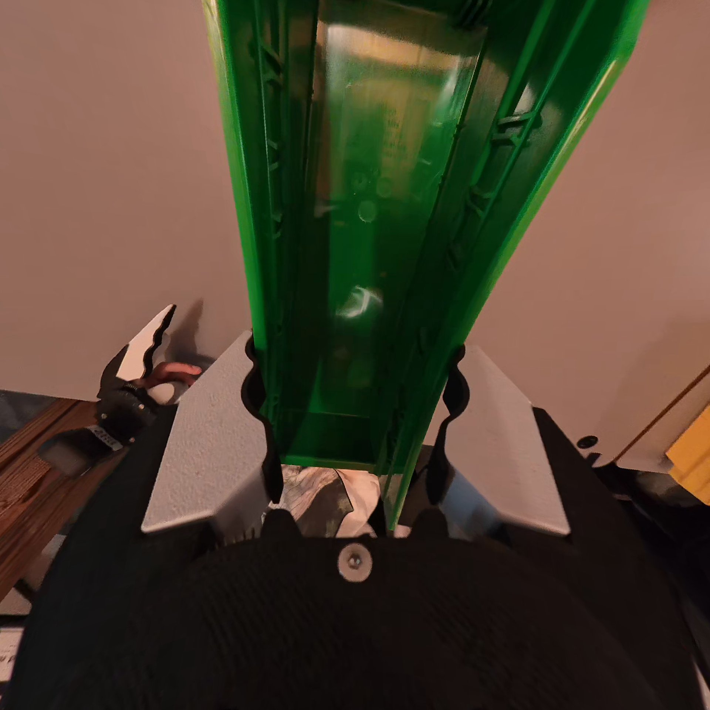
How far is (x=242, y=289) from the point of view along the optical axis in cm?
39.6

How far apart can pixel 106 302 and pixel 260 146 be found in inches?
17.10

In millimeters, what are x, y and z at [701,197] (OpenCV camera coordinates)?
(382, -174, 329)

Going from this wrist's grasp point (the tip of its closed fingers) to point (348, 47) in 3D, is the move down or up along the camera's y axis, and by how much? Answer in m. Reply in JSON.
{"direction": "up", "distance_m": 0.130}

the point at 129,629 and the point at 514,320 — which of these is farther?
the point at 514,320

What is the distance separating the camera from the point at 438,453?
0.240 ft

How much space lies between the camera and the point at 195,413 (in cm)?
8.4

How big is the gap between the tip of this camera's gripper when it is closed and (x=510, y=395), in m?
0.08

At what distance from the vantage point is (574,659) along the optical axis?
0.132 ft

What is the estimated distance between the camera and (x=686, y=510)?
0.79m

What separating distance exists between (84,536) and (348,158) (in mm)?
182

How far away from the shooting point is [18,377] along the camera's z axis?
0.48 metres

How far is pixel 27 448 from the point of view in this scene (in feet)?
2.44

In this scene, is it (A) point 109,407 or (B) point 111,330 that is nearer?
(A) point 109,407

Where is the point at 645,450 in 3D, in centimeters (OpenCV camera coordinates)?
(54.8, 18.1, 56.2)

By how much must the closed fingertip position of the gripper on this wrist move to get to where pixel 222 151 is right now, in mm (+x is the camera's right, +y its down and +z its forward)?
(-139, -199, 160)

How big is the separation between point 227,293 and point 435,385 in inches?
13.63

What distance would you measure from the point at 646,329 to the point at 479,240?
1.537 ft

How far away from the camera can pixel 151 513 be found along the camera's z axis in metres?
0.06

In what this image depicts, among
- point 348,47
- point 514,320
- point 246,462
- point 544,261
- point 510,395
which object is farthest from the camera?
point 514,320

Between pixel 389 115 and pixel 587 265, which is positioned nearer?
pixel 389 115

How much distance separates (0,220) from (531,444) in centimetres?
56.8

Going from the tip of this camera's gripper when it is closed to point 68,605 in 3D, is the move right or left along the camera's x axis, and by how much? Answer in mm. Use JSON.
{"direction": "left", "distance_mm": 46}

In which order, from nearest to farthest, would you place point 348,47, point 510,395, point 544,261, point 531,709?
point 531,709 → point 510,395 → point 348,47 → point 544,261

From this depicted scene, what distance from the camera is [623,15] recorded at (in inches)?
2.78

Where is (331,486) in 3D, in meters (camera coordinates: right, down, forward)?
(-0.049, 0.279, 0.632)

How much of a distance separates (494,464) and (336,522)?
661mm
